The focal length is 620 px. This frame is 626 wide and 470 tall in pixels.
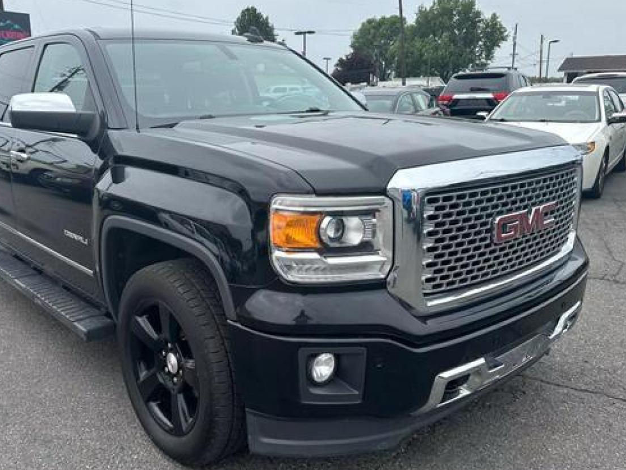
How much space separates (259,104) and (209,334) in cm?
161

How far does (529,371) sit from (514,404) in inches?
16.3

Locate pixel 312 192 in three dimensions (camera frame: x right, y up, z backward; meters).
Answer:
(0.00, 0.14, -2.03)

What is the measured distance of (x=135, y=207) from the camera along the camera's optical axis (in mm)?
2567

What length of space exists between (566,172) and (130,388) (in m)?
2.19

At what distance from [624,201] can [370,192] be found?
7.61 metres

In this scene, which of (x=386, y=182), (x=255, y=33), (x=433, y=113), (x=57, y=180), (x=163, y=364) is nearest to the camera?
(x=386, y=182)

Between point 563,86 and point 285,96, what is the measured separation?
23.9 ft

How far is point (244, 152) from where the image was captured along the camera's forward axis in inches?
89.2

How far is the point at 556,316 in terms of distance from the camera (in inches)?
108

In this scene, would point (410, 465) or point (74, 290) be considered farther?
point (74, 290)

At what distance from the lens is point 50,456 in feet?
8.80

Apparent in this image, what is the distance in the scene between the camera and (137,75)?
3111 millimetres

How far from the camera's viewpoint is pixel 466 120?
337 centimetres

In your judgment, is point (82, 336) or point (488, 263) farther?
point (82, 336)

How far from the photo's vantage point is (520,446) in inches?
111

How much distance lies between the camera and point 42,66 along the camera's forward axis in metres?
3.70

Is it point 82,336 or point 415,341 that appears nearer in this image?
point 415,341

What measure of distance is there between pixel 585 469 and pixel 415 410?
98 cm

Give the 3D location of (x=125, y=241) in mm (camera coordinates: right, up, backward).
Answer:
(-872, -29, -2838)

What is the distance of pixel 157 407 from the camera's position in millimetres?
2755

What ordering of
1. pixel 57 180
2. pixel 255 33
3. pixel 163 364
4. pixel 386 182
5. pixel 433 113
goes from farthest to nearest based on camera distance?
pixel 433 113 → pixel 255 33 → pixel 57 180 → pixel 163 364 → pixel 386 182

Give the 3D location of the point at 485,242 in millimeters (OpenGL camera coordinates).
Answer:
(641, -30, -2354)
